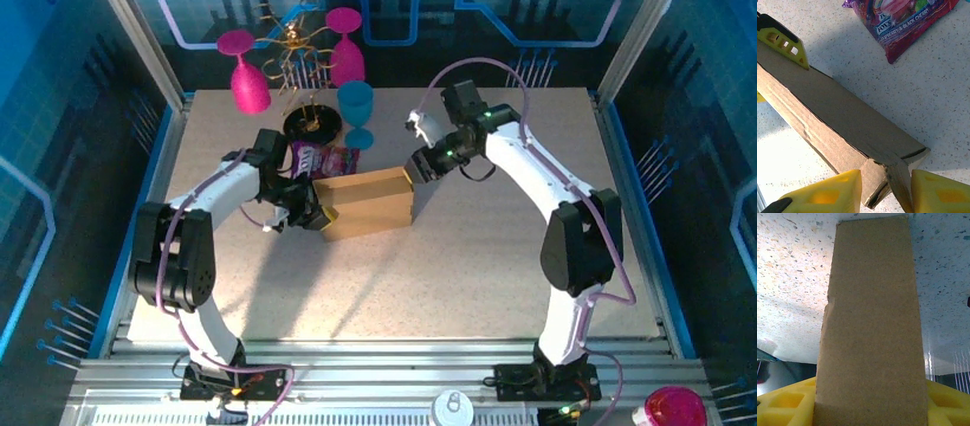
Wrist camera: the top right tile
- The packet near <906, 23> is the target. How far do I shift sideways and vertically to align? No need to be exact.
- About 1 in to the right and 3 in up.
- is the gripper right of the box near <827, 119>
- yes
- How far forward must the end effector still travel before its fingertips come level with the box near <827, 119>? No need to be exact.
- About 2 in.
